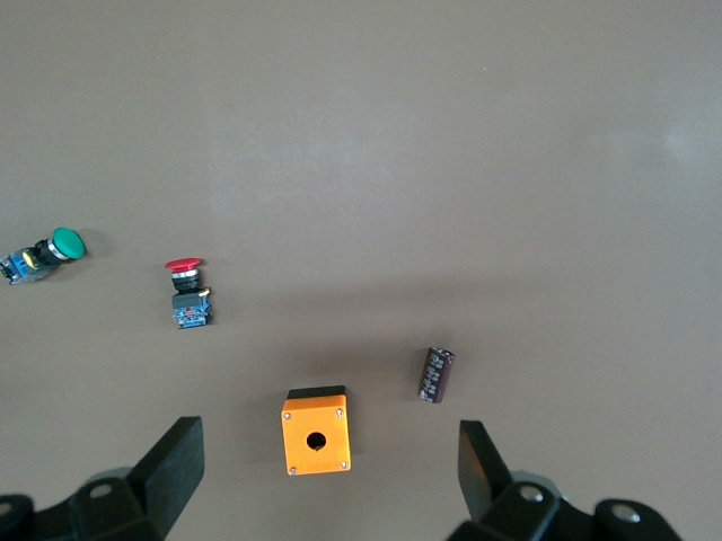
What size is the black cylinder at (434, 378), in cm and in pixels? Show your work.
Real size ≈ 6.6 cm
Endpoints: (428, 401), (442, 349)
Size in the image = √((442 - 428)² + (401 - 349)²) = 54 px
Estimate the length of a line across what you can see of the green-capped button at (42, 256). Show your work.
Real size ≈ 3.8 cm
Endpoints: (35, 243), (51, 273)
Size in the image = √((51 - 35)² + (273 - 243)²) = 34 px
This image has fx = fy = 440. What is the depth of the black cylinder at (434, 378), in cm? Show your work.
Distance from the camera = focal length · real size / size in the image = 440 · 6.6 / 54 = 53.8 cm
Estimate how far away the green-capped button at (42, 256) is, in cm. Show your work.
Distance from the camera = focal length · real size / size in the image = 440 · 3.8 / 34 = 49.2 cm
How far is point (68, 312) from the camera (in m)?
0.522
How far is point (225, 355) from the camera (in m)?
0.536
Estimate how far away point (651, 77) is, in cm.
51.2
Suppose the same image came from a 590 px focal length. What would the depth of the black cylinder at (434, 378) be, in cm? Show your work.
Distance from the camera = focal length · real size / size in the image = 590 · 6.6 / 54 = 72.1 cm
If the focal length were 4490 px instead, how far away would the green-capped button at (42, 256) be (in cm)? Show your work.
Distance from the camera = focal length · real size / size in the image = 4490 · 3.8 / 34 = 501.8 cm
